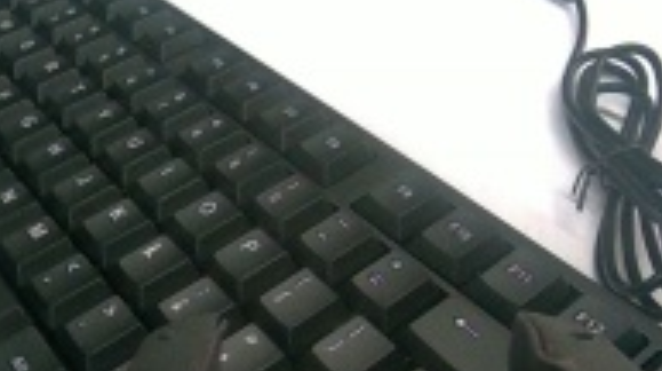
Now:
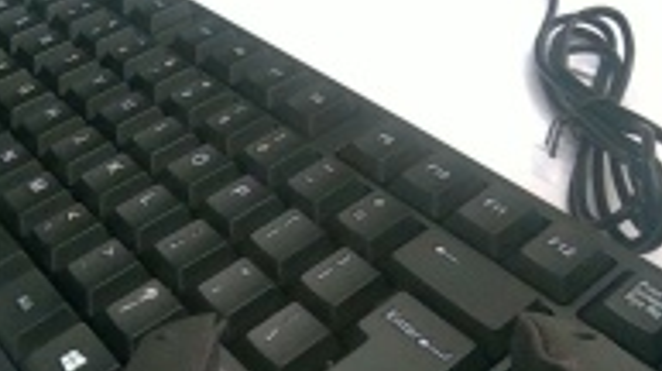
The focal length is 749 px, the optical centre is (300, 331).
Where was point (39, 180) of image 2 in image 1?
[39, 225]
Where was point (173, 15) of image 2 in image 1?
[184, 43]
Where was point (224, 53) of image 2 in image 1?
[237, 87]
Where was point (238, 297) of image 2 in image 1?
[245, 368]
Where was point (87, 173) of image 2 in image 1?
[89, 219]
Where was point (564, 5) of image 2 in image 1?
[593, 38]
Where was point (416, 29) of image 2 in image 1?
[438, 59]
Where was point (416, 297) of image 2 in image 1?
out of view
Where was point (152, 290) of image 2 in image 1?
hidden
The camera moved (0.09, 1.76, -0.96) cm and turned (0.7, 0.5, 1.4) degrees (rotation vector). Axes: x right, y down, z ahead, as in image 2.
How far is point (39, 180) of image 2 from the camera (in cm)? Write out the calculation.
In image 1: (39, 225)
Lens distortion: small
Without the rotation = (39, 225) rotated by (-0.7, -0.5, -1.4) degrees = (30, 240)
Shift in y = 240 - 180 = 60 px
Pixels from centre = 240 - 331 = -91 px
Depth = (focal length × move down - pixels from centre × move ahead) / shift = (749 × 1.76 - (-91) × (-0.96)) / 60 = (1318.24 - 87.36) / 60 = 1230.88 / 60 = 20.5 cm
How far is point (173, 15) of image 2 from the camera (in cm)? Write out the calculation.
In image 1: (184, 43)
Lens distortion: small
Without the rotation = (184, 43) rotated by (-0.7, -0.5, -1.4) degrees = (171, 56)
Shift in y = 56 - 15 = 41 px
Pixels from centre = 56 - 331 = -275 px
Depth = (focal length × move down - pixels from centre × move ahead) / shift = (749 × 1.76 - (-275) × (-0.96)) / 41 = (1318.24 - 264) / 41 = 1054.24 / 41 = 25.7 cm
